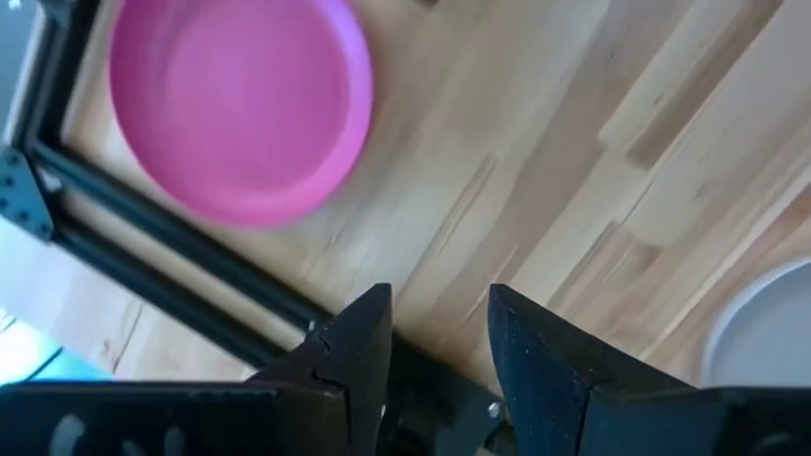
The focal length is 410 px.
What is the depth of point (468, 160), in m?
0.295
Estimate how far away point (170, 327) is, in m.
0.365
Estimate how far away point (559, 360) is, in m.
0.067
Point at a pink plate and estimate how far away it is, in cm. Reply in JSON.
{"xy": [241, 74], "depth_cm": 30.1}
